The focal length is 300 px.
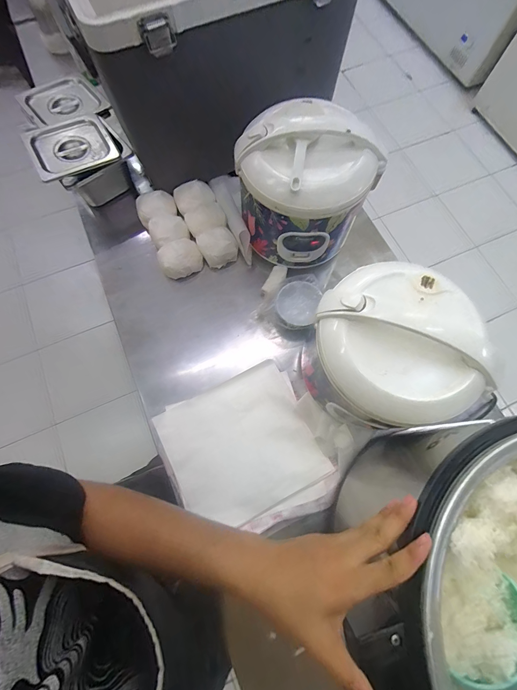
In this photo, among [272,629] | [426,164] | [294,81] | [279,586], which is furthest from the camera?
[426,164]

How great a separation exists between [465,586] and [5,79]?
302.6cm

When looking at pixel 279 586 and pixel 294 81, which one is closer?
pixel 279 586

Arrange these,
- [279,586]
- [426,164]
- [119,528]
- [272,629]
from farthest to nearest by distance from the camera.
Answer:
[426,164] → [272,629] → [119,528] → [279,586]

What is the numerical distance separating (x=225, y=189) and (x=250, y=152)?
0.814 feet

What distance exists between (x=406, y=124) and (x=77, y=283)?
2094 millimetres

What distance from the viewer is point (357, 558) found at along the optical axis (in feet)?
0.939

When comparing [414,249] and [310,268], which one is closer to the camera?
[310,268]

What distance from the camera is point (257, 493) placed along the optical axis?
565mm

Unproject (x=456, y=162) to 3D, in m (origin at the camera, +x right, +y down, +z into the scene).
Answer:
(1.115, -1.024, 1.700)

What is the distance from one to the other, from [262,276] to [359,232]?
0.246 meters

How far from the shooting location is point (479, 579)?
11.17 inches

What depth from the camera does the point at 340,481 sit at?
21.62 inches

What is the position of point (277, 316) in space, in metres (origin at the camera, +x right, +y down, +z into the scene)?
(0.042, -0.063, 0.653)

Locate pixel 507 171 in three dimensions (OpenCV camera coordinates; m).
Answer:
(1.396, -0.977, 1.697)

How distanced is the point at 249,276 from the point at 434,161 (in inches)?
64.56

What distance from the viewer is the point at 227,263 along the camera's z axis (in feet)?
2.355

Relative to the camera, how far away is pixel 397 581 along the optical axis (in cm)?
26.1

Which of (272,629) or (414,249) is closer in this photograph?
(272,629)

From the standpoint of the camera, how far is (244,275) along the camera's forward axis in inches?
28.47

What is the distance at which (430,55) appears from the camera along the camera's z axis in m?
1.762

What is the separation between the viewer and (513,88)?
1702mm

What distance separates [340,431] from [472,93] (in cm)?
239.7
